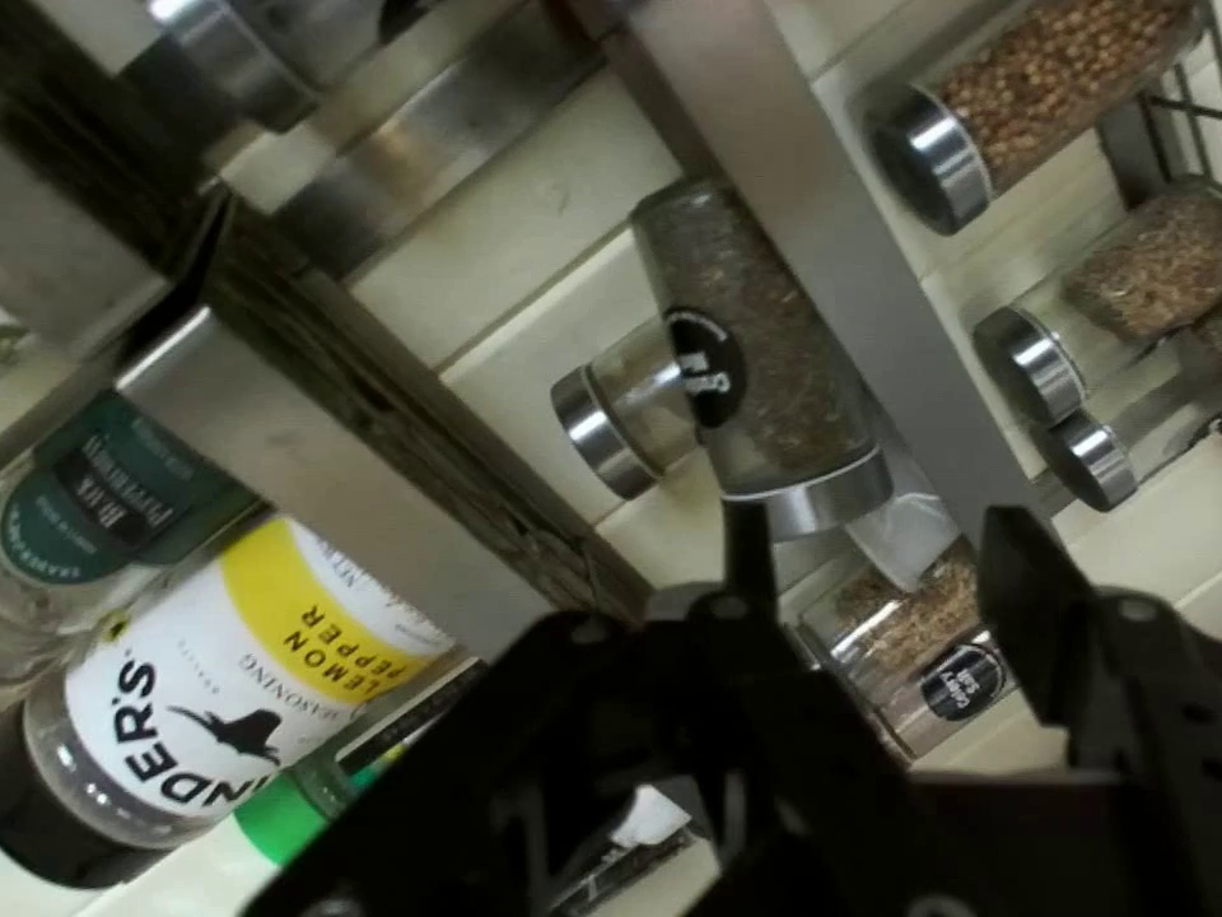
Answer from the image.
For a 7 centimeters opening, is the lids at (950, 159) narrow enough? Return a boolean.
True
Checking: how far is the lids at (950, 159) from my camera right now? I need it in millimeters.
About 254 millimeters
